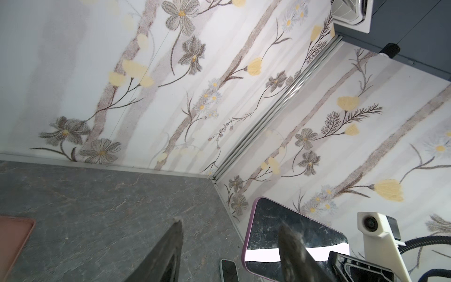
As seen by the hand camera, should the hand move up or down to line up on the purple phone at (323, 240)? Answer in a sentence.
Answer: Camera frame says down.
For alignment with the purple phone at (323, 240), would you move the gripper left or right? Tell me briefly.
Answer: Right for the purple phone at (323, 240).
Moving forward 4.3in along where it's aimed, does the hand stay short of the purple phone at (323, 240)?
Answer: no
